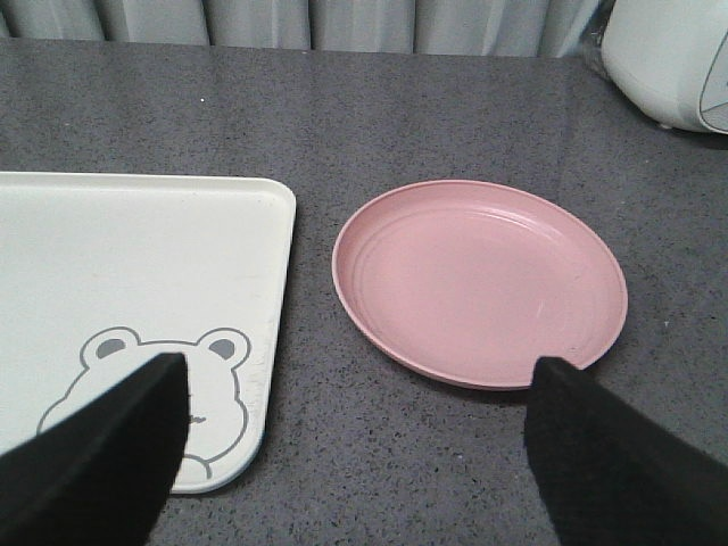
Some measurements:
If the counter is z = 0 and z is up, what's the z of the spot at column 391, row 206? Roughly 0.023m
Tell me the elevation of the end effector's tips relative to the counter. Roughly 0.194m
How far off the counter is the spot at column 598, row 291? Roughly 0.020m
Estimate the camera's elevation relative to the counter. Roughly 0.297m
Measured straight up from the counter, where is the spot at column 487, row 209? Roughly 0.016m
